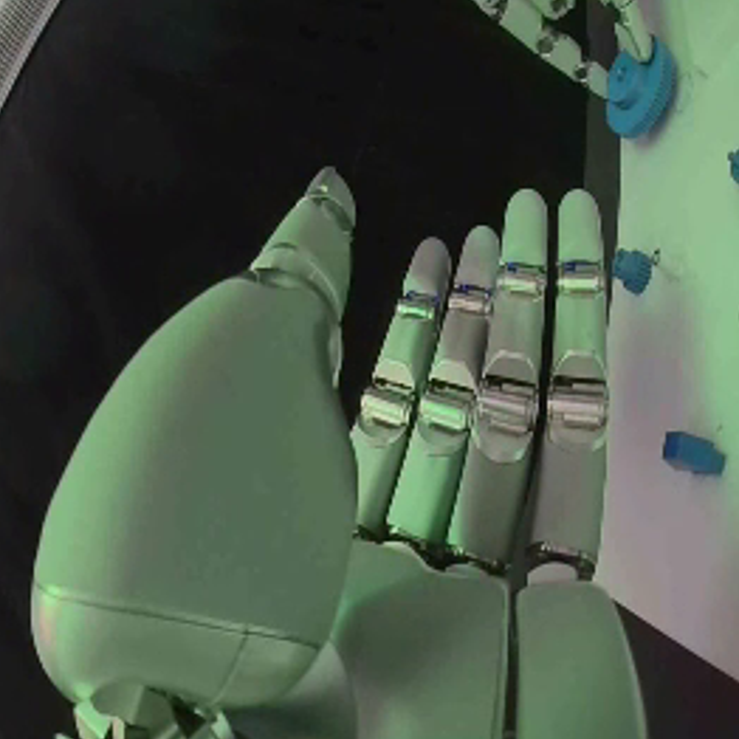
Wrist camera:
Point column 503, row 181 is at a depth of 57 cm.
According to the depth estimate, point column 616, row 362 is 23 cm from the camera.
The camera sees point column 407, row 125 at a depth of 59 cm.
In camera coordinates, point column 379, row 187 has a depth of 58 cm.
